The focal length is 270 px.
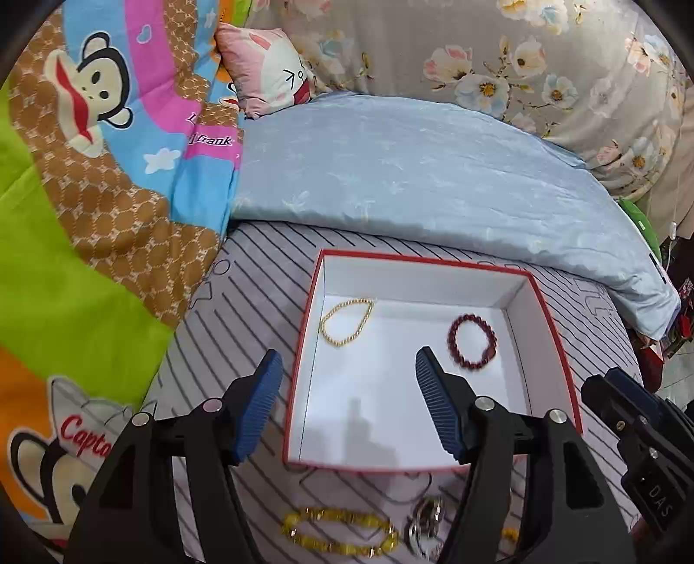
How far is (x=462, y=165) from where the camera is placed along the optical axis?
19.11 inches

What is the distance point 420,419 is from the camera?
0.20 metres

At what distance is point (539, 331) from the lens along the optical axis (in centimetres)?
21.4

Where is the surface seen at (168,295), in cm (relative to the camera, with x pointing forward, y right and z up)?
(29.6, -23.7, -1.8)

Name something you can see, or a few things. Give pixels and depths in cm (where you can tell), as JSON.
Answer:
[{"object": "yellow bead bracelet", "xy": [338, 532]}, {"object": "red-rimmed box", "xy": [557, 349], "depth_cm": 18.3}, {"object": "pale blue quilt", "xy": [434, 174], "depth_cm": 43.4}, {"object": "gold chain bracelet", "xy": [347, 321]}, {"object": "dark red bead bracelet", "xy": [473, 341]}]

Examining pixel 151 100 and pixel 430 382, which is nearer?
pixel 430 382

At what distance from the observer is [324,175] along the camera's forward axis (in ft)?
1.30

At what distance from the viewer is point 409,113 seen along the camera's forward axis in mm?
732

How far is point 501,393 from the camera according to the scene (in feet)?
0.70

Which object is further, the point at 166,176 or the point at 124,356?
the point at 166,176

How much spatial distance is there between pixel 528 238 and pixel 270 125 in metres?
0.63

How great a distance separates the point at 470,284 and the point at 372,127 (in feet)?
1.70

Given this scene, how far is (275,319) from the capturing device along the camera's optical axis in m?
0.26

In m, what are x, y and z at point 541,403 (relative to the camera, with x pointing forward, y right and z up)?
(0.187, 0.187, -0.117)

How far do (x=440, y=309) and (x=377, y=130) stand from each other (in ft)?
1.63

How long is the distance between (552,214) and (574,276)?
14.6 centimetres

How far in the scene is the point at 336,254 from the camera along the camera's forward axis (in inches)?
9.69

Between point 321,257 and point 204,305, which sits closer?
point 321,257
